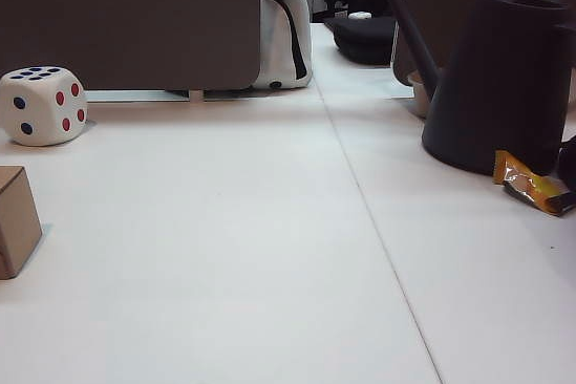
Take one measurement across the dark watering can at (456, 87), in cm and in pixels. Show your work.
Actual span: about 16.4 cm
Opposite edges: (441, 160), (474, 3)
Apparent span = sqrt((474 - 441)^2 + (160 - 3)^2) = 160 px
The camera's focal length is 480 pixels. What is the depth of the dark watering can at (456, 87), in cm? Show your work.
Depth = focal length * actual span / apparent span = 480 * 16.4 / 160 = 49.2 cm
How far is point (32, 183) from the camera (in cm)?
51.0
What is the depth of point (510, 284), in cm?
35.4
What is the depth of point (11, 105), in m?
0.575
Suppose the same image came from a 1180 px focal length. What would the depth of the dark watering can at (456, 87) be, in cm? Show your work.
Depth = focal length * actual span / apparent span = 1180 * 16.4 / 160 = 121.0 cm
